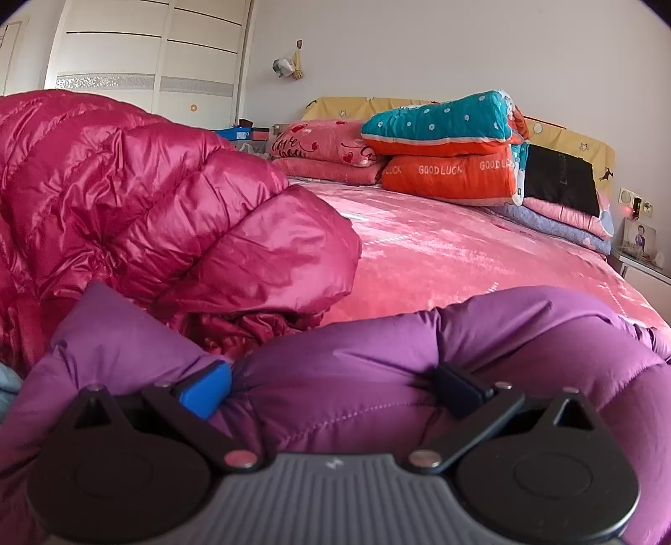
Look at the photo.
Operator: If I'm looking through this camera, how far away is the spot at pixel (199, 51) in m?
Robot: Around 1.58m.
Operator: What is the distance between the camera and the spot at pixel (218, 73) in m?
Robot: I'd estimate 1.79m.
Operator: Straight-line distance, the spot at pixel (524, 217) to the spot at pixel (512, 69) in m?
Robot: Somewhere around 0.93m.
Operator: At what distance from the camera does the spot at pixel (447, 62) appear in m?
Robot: Its depth is about 1.30m.
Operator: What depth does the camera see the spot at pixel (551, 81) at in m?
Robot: It's about 1.04m away.
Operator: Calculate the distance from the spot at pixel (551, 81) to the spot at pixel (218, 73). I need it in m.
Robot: I get 2.18m.
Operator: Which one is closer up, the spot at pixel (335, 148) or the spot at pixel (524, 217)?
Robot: The spot at pixel (524, 217) is nearer the lens.
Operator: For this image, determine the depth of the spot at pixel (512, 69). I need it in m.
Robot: Around 1.14m.
